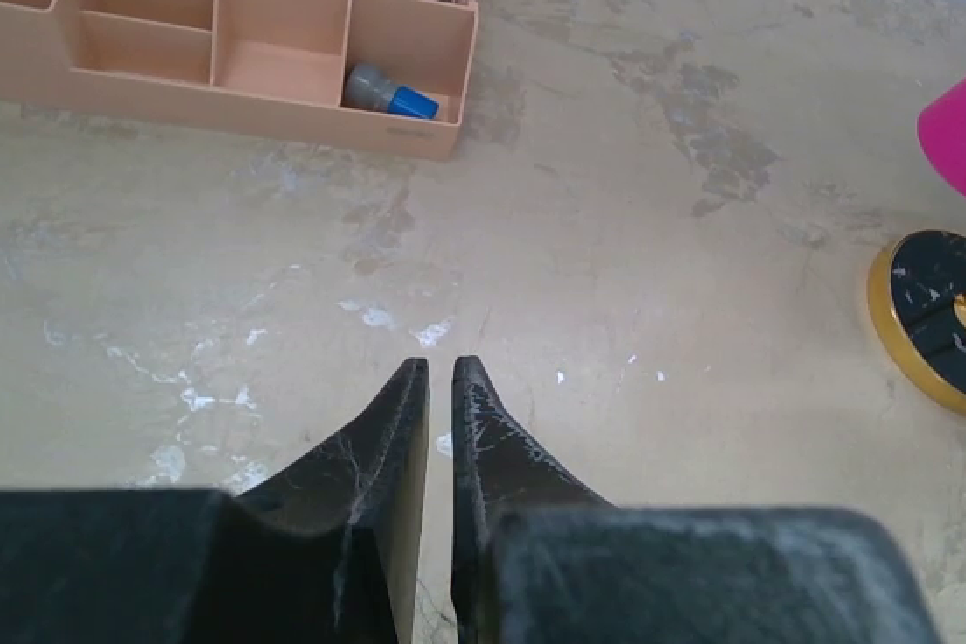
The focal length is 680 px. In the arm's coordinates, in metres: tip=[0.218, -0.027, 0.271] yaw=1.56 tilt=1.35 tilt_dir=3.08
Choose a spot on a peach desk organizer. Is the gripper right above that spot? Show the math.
Peach desk organizer: pixel (95, 23)
Spot straight below the gripper: (356, 533)
Error right in the image ~ -0.188 m
Error up in the image ~ 0.278 m
Image right, in the arm's axes = (cos(yaw), sin(yaw)) = (cos(1.56), sin(1.56)) = (0.011, 1.000)
Image up, in the arm's axes = (-sin(yaw), cos(yaw)) = (-1.000, 0.011)
Move = error right * image right + error up * image up = -0.188 * (0.011, 1.000) + 0.278 * (-1.000, 0.011) = (-0.280, -0.185) m
New position = tip + move = (0.218, -0.027) + (-0.280, -0.185) = (-0.062, -0.212) m
Distance to move = sqrt((-0.280)**2 + (-0.185)**2) = 0.336 m
Lined up (within 0.02 m)? 0.336 >= 0.02, so no
